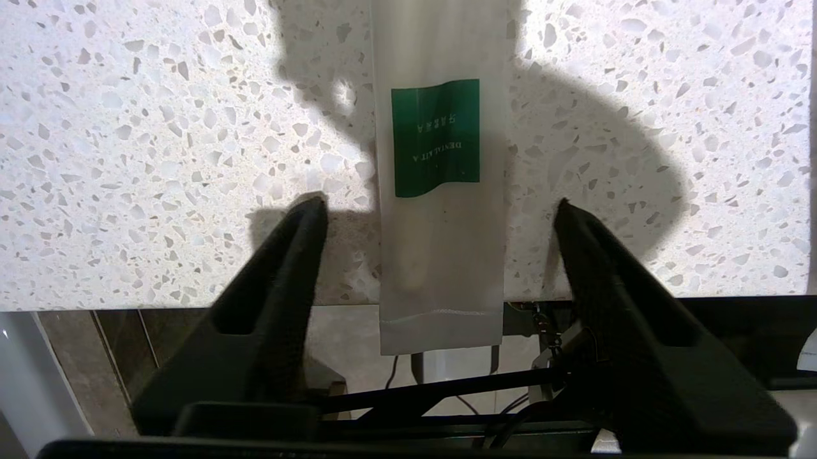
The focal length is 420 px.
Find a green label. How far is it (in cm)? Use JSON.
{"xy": [436, 140], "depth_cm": 11.9}
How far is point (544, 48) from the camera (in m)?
0.11
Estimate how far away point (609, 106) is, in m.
0.12
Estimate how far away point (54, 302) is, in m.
0.15
